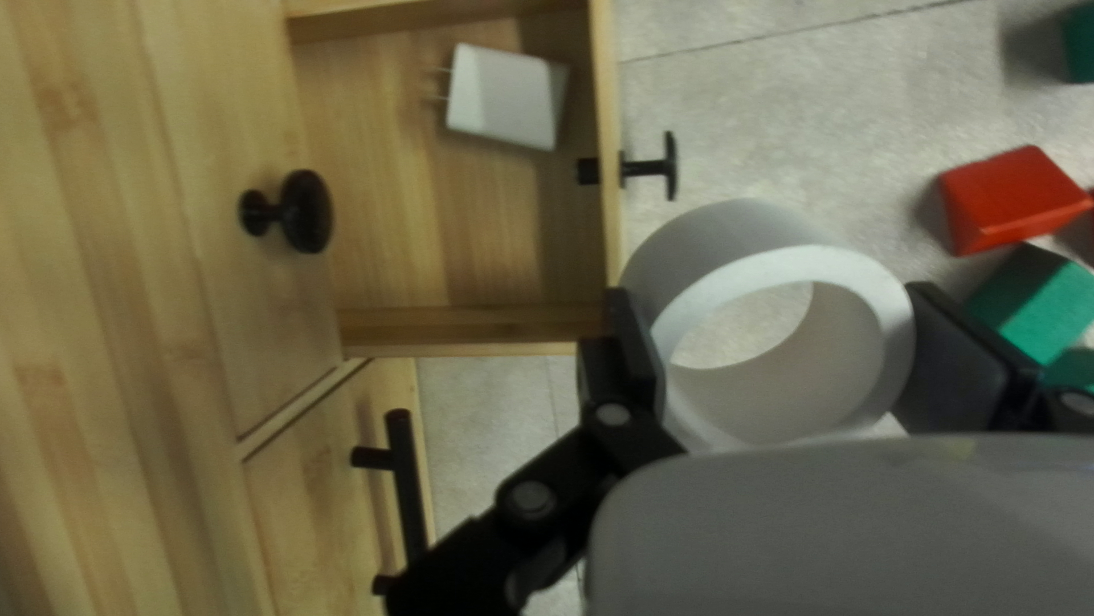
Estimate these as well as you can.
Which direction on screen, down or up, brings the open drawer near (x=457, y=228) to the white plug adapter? Up
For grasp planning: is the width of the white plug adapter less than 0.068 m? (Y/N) Y
